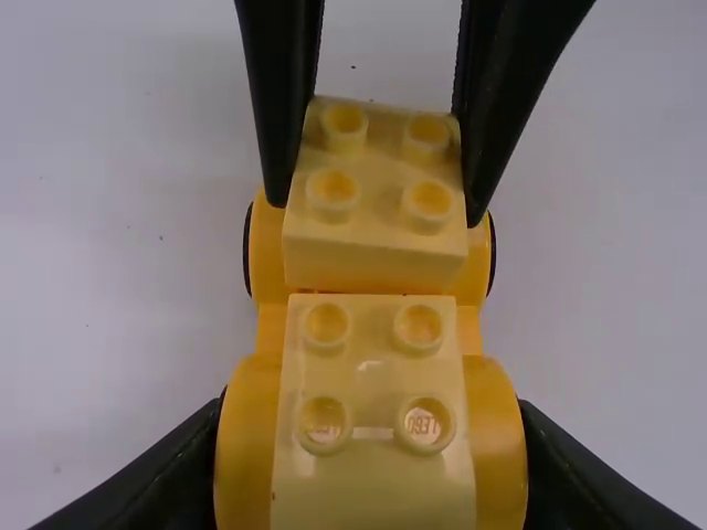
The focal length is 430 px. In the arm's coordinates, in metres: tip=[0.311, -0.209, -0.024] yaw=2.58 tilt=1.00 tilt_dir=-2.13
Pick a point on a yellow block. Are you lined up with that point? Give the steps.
Yellow block: at (373, 225)
Where the gripper would land, going straight down: (365, 425)
Offset right in the picture ≈ 0.002 m
Offset up in the picture ≈ 0.029 m
Picture right, in the arm's axes = (cos(yaw), sin(yaw)) = (cos(2.58), sin(2.58)) = (-0.846, 0.533)
Picture up, in the arm's axes = (-sin(yaw), cos(yaw)) = (-0.533, -0.846)
Move = offset right * picture right + offset up * picture up = 0.002 * (-0.846, 0.533) + 0.029 * (-0.533, -0.846) = (-0.017, -0.023) m
New position = tip + move = (0.311, -0.209) + (-0.017, -0.023) = (0.294, -0.232) m
Distance to move = sqrt((-0.017)^2 + (-0.023)^2) = 0.029 m
Lined up (within 0.02 m)? 0.029 >= 0.02, so no
